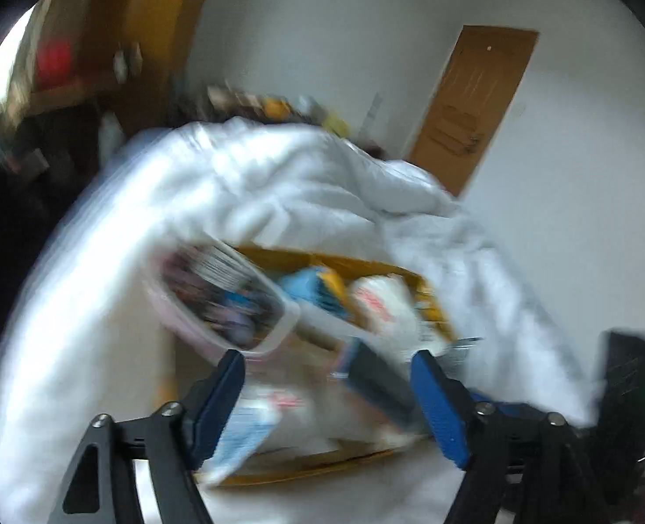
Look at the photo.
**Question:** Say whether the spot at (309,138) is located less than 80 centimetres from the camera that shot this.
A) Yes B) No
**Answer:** A

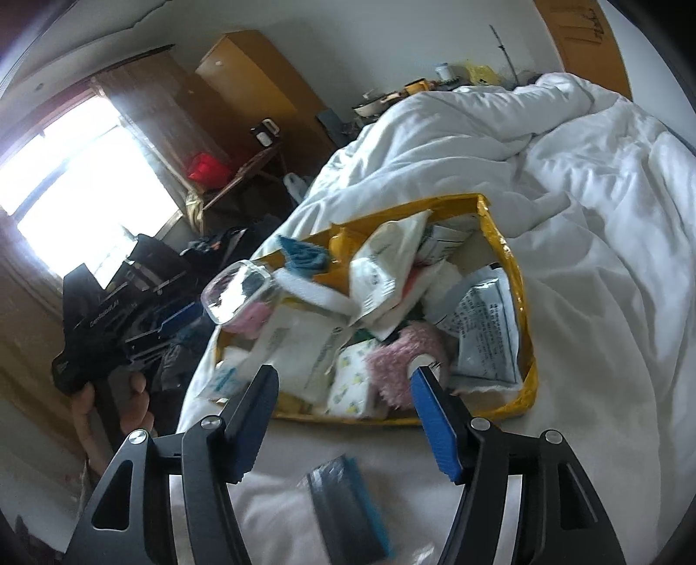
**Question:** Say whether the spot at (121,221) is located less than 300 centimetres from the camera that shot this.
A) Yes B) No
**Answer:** A

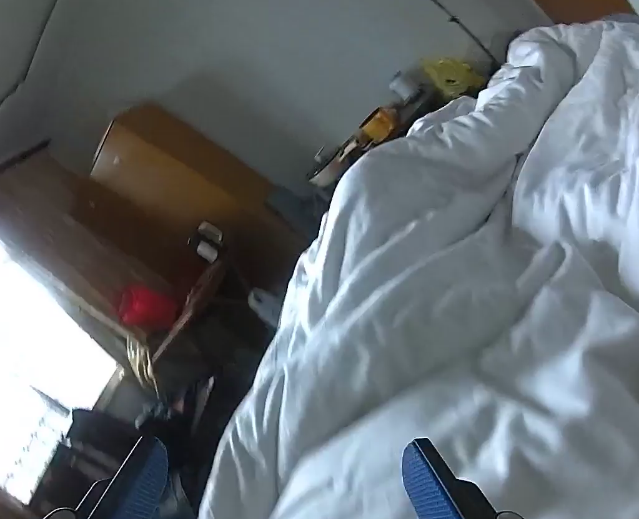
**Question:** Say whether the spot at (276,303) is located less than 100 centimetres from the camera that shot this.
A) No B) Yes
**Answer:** A

